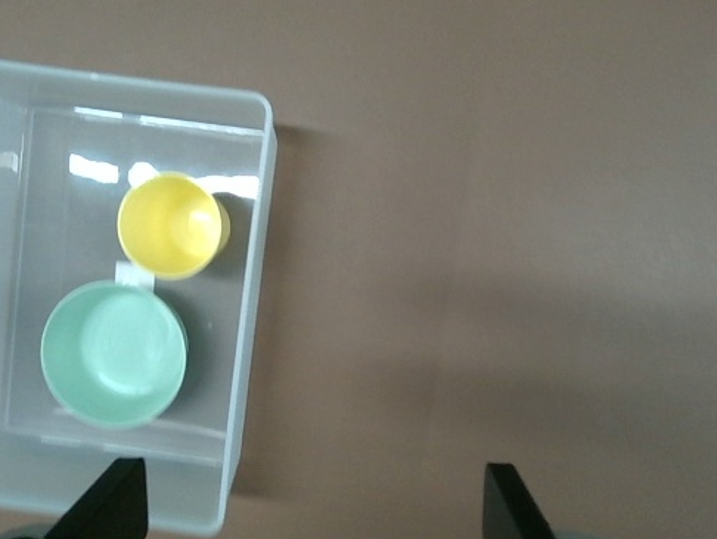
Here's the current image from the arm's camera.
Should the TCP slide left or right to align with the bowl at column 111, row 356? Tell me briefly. For the bowl at column 111, row 356, it's left.
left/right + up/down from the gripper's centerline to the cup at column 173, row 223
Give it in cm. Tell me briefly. That's 13.8 centimetres to the left and 8.0 centimetres up.
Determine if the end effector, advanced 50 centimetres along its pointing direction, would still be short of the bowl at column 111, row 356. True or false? false
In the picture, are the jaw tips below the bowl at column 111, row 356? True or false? True.
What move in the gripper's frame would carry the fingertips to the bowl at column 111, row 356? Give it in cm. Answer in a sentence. Shift 20.6 centimetres to the left, 3.8 centimetres down and 34.1 centimetres forward.
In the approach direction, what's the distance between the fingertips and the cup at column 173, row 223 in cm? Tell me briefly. The cup at column 173, row 223: 31.3 centimetres.
